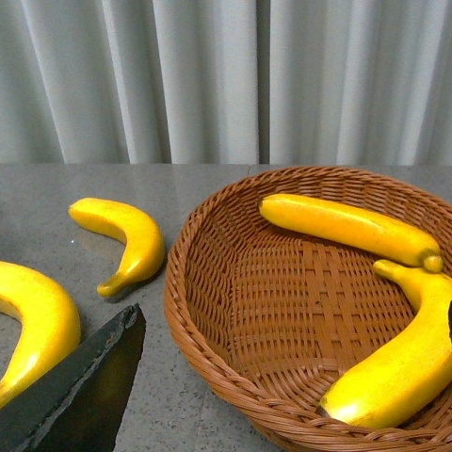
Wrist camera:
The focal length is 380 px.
Prompt: If the curved banana seen at x=12, y=289 stays put and the bent banana seen at x=370, y=231 is nudged so they touch, which way is the bent banana seen at x=370, y=231 nudged, right or left, as the camera sees it?
Response: left

Prompt: Would nudging the camera leftward bring the bent banana seen at x=370, y=231 closer to the middle of the view?
Response: no

